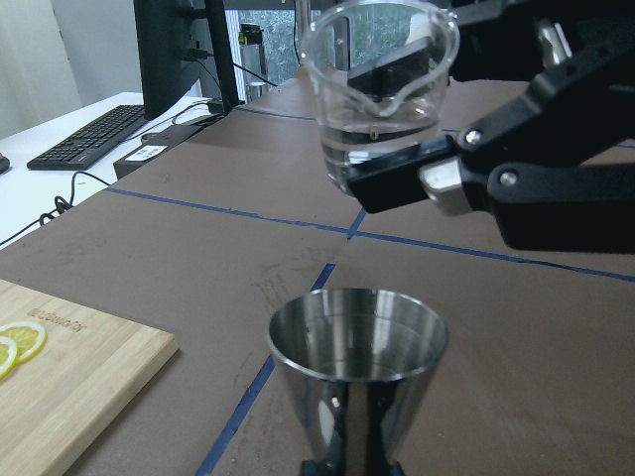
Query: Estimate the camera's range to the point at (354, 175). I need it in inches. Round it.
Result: Approximately 6in.
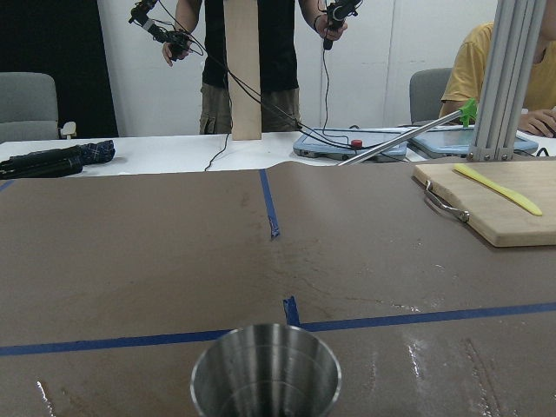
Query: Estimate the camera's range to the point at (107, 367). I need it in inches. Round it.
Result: Approximately 11in.
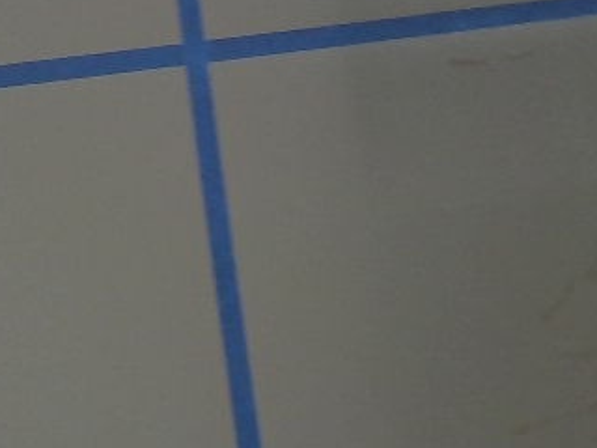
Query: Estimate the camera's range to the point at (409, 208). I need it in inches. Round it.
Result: Approximately 15in.
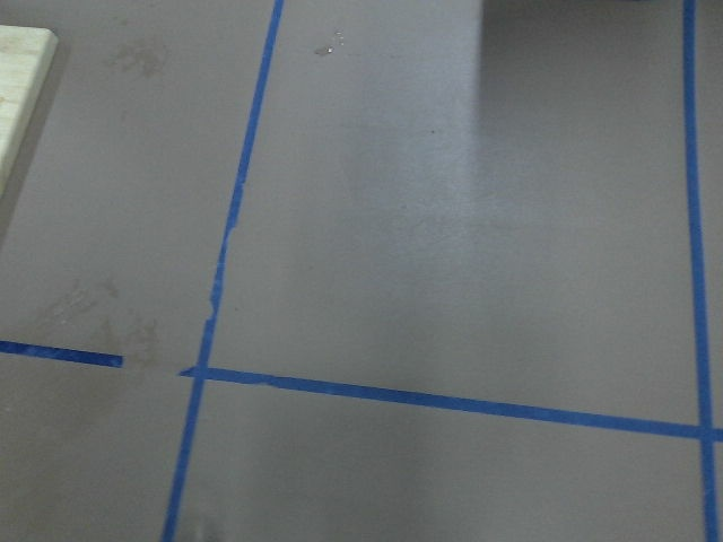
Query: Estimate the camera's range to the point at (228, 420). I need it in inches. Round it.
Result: Approximately 17in.
